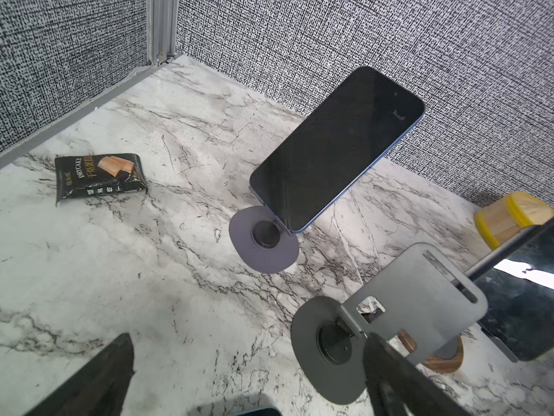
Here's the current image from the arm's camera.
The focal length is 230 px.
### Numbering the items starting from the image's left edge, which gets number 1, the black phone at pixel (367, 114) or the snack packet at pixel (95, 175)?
the snack packet

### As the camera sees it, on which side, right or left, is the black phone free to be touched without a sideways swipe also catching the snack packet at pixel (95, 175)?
right

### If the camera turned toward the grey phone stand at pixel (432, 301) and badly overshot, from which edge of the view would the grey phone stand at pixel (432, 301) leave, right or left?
left

